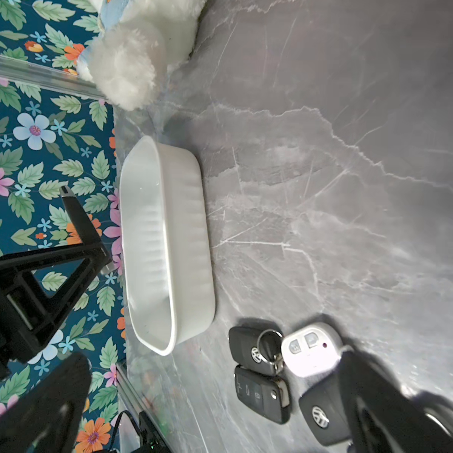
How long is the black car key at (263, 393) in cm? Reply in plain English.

Physically, the black car key at (263, 393) is about 5.4 cm in length.

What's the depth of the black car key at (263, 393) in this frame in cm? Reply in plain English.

The distance from the camera to the black car key at (263, 393) is 22.5 cm.

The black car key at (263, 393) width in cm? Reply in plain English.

Width-wise, the black car key at (263, 393) comes in at 3.5 cm.

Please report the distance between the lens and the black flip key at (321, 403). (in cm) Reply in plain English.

The estimated depth of the black flip key at (321, 403) from the camera is 18.0 cm.

